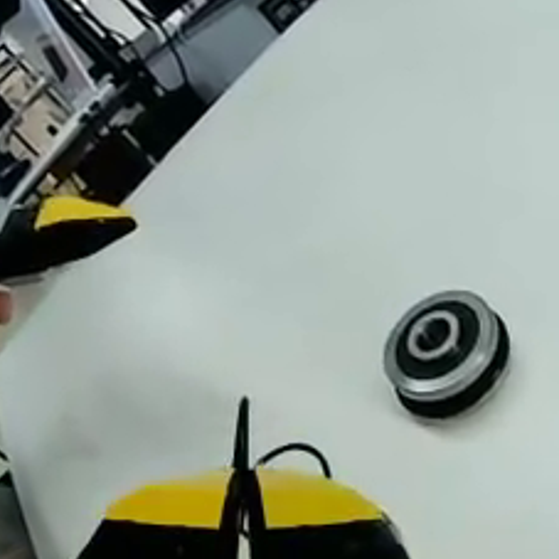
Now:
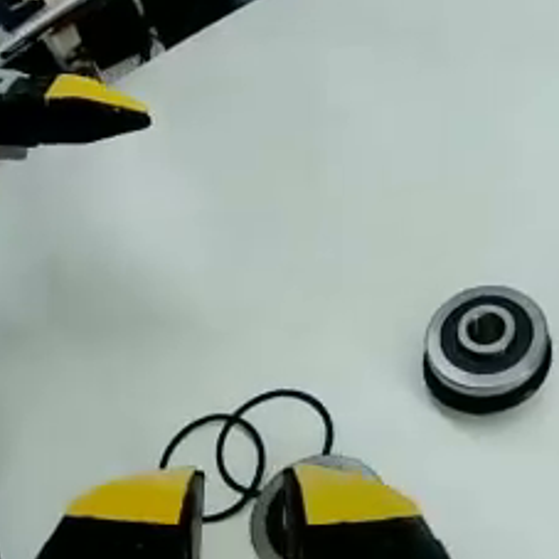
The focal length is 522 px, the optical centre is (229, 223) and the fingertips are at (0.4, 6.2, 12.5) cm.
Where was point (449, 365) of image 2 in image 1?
[407, 378]
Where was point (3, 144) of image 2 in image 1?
[17, 275]
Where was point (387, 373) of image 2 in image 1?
[365, 401]
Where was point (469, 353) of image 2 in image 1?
[421, 361]
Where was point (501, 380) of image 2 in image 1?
[454, 379]
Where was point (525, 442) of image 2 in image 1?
[493, 435]
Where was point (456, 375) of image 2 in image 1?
[416, 385]
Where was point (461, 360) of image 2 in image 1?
[418, 370]
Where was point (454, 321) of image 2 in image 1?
[405, 336]
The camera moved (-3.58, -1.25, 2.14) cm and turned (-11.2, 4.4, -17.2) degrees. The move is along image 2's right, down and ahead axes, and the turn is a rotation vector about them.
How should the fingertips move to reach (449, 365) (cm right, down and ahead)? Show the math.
Same point in image 1: (407, 378)
Lens distortion: too large to triangulate
Depth by eye: about 14.6 cm
Right of the camera: about 6.7 cm
Down from the camera: about 4.4 cm
Offset = (right, down, depth) - fingertips = (6.7, 4.4, 14.6) - (0.4, 6.2, 12.5) = (6.3, -1.8, 2.1) cm
Between the fingers? no
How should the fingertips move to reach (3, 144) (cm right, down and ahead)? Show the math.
Same point in image 1: (17, 275)
Lens distortion: too large to triangulate
Depth by eye: about 22.7 cm
Right of the camera: about -10.6 cm
Down from the camera: about -3.7 cm
Offset = (right, down, depth) - fingertips = (-10.6, -3.7, 22.7) - (0.4, 6.2, 12.5) = (-11.0, -9.9, 10.2) cm
Between the fingers? no
